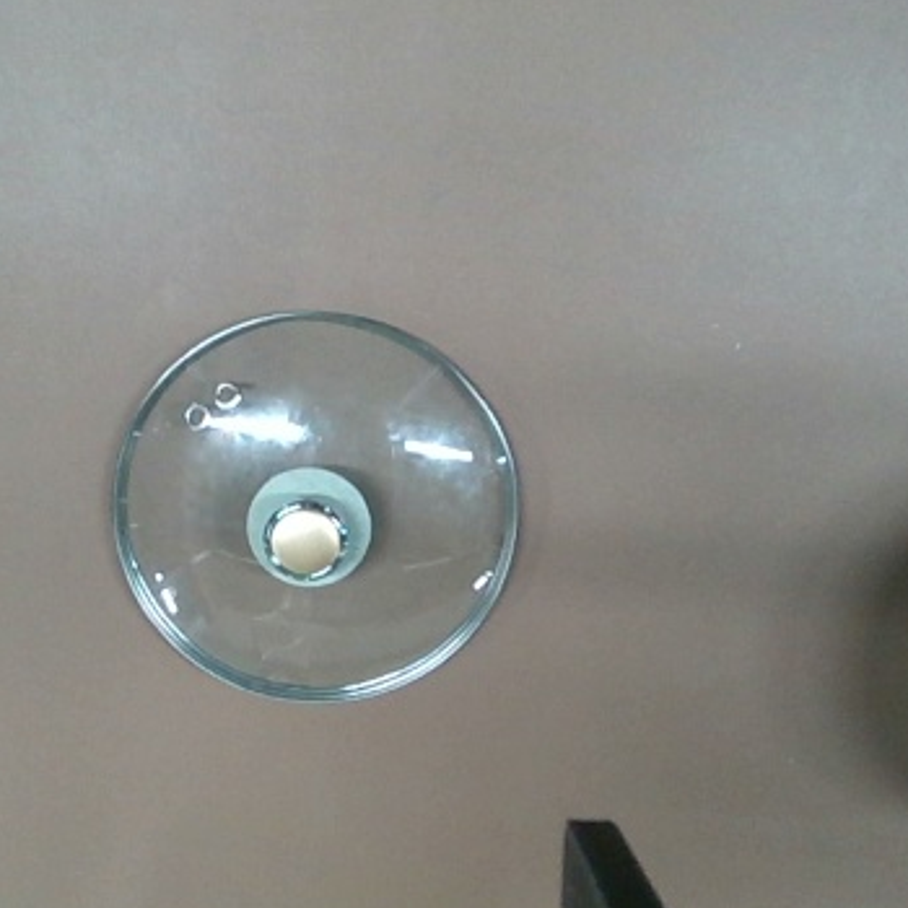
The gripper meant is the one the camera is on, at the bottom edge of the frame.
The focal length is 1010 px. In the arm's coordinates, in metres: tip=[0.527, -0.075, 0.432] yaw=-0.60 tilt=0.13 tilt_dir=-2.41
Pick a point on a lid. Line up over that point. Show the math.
Lid: at (320, 496)
Spot straight below the gripper: (336, 442)
Offset right in the picture ≈ -0.009 m
Offset up in the picture ≈ -0.023 m
Picture right, in the arm's axes = (cos(yaw), sin(yaw)) = (cos(-0.60), sin(-0.60)) = (0.825, -0.565)
Picture up, in the arm's axes = (-sin(yaw), cos(yaw)) = (0.565, 0.825)
Move = offset right * picture right + offset up * picture up = -0.009 * (0.825, -0.565) + (-0.023) * (0.565, 0.825) = (-0.020, -0.014) m
Goal = tip + move = (0.527, -0.075) + (-0.020, -0.014) = (0.507, -0.089) m
Length of the move = sqrt((-0.020)^2 + (-0.014)^2) = 0.024 m
Lined up to begin with (within 0.02 m)? 0.024 >= 0.02, so no
